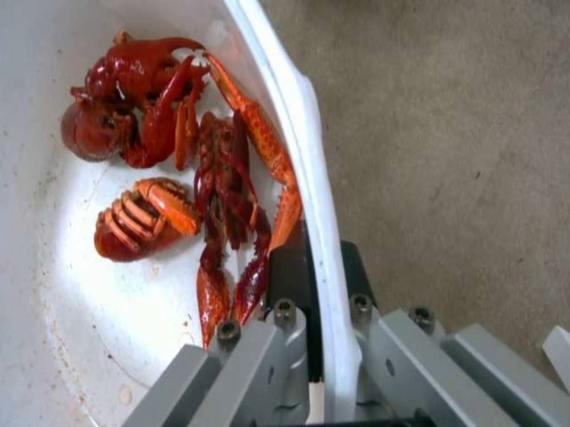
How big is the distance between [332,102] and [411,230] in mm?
292

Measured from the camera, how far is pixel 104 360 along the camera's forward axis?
0.658 ft

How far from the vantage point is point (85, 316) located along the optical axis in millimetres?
202

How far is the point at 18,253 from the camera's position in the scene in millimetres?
192

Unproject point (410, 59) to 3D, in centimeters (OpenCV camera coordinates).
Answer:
(27.0, -25.1, 62.6)

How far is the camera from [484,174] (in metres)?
0.615

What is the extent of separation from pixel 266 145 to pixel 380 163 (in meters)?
0.570

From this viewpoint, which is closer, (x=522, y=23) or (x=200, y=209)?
(x=200, y=209)

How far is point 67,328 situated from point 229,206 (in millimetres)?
141

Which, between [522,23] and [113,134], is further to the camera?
[522,23]

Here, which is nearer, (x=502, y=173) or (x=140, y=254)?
(x=140, y=254)

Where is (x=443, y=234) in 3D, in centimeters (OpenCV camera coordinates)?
(35.8, 3.5, 65.8)

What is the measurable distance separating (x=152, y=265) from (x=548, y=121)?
732mm

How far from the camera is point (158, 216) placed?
0.579 feet

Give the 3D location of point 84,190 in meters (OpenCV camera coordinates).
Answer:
(-0.138, -0.012, 0.198)

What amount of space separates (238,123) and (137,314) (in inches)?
4.83

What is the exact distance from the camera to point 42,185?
194mm

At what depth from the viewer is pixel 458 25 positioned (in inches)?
23.20

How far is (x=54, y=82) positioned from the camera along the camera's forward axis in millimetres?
180

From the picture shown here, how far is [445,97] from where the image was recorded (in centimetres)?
61.6

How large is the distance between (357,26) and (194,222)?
61.1 cm
